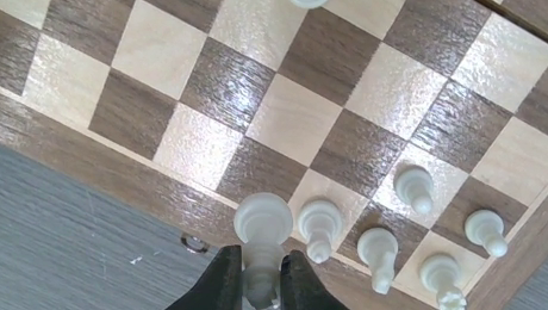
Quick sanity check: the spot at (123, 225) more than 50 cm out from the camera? no
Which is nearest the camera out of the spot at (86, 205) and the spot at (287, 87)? spot at (287, 87)
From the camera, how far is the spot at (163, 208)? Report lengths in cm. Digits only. 23.2
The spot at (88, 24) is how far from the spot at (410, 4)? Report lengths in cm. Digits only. 12.5
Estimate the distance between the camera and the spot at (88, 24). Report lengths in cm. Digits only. 20.8
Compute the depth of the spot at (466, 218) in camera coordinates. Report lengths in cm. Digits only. 22.4
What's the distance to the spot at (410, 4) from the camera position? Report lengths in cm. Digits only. 19.7
